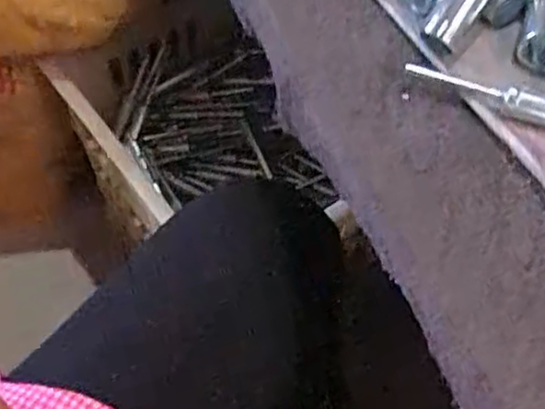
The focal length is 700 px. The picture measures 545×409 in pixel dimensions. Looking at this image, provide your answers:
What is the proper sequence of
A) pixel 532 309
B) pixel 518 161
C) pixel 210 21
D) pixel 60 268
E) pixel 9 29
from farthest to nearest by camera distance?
pixel 60 268
pixel 210 21
pixel 9 29
pixel 518 161
pixel 532 309

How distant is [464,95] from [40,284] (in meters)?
0.77

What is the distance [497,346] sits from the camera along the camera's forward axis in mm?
312

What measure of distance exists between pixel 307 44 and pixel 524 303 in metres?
0.20

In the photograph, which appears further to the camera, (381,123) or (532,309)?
(381,123)

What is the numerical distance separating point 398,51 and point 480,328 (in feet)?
0.56

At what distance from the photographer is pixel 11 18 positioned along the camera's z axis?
0.66 m

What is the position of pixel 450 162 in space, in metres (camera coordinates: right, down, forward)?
(0.094, -0.022, 0.362)

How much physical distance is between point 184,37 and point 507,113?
1.696 ft

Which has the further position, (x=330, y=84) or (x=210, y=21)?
(x=210, y=21)

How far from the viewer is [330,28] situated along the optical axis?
419 millimetres

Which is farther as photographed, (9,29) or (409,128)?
(9,29)

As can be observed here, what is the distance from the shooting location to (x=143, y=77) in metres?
0.87

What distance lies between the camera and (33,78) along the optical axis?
83.3 centimetres

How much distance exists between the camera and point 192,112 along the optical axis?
893mm

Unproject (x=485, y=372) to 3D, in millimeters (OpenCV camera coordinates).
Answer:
(96, 76, 309)

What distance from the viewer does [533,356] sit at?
0.31 meters

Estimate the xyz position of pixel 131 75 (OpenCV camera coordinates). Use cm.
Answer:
(-16.9, -15.5, 86.2)

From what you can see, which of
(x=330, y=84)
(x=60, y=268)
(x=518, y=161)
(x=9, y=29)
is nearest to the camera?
(x=518, y=161)

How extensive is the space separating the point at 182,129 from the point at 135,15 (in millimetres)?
187

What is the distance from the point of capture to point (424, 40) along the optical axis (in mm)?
391

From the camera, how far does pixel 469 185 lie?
1.161ft

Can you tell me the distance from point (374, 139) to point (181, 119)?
1.800 ft
